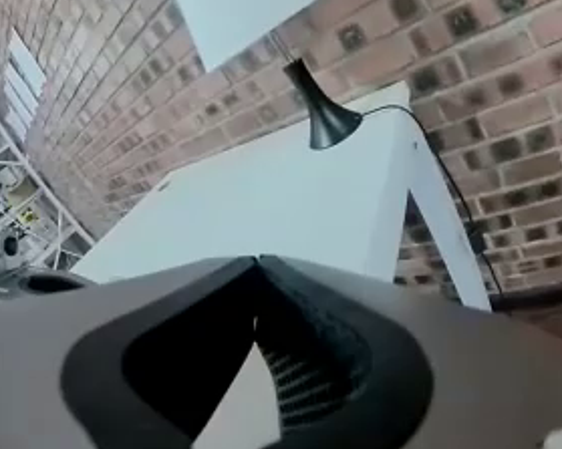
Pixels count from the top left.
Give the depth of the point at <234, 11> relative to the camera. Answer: 11.3 inches.
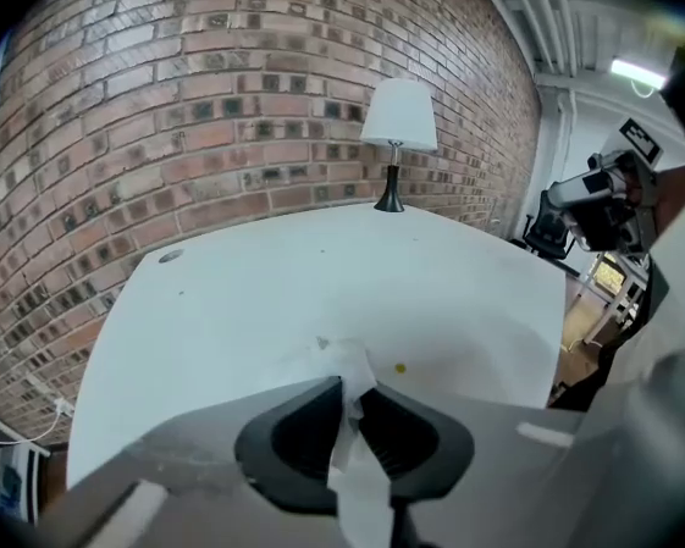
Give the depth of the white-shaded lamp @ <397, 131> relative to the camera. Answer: 14.7 inches.
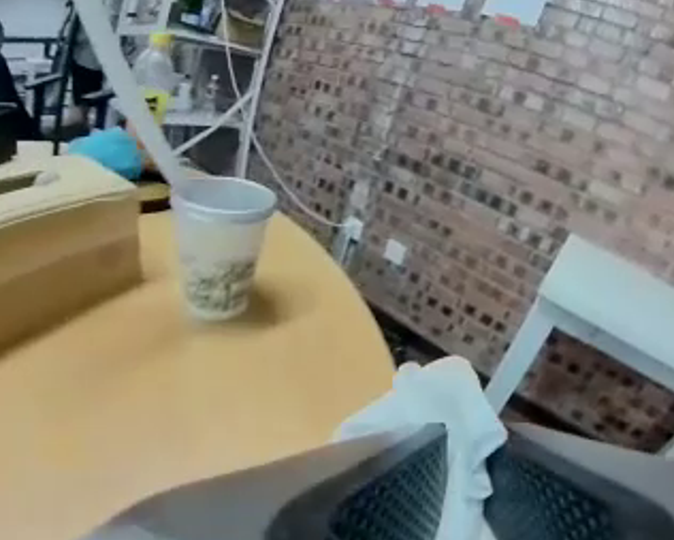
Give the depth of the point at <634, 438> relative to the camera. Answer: 31.6 inches.
